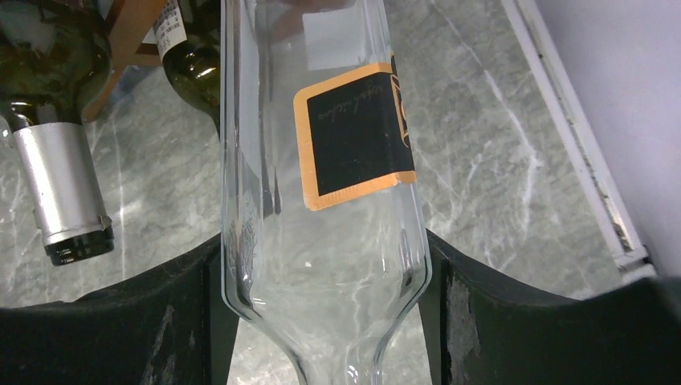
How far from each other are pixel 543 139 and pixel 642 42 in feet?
0.33

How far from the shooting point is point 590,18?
30.6cm

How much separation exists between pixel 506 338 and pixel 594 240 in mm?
329

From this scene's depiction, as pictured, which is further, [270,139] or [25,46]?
[25,46]

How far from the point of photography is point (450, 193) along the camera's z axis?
1.062 ft

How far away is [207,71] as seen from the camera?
227mm

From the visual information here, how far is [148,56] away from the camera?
0.854ft

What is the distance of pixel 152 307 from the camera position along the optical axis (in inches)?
2.92

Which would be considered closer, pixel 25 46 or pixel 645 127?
pixel 25 46

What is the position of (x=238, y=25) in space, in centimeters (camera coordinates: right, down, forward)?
(-3.8, -5.8, 12.1)

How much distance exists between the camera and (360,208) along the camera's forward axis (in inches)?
4.18

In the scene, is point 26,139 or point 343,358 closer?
point 343,358

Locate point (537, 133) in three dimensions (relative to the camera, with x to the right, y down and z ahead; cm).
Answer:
(17.8, -5.3, 32.2)

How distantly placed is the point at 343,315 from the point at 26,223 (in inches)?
14.94

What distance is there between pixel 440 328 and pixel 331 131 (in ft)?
0.23

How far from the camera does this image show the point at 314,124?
0.11 metres

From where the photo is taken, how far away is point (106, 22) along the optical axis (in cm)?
19.1

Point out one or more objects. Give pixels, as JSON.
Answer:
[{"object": "clear glass wine bottle", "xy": [321, 160]}]
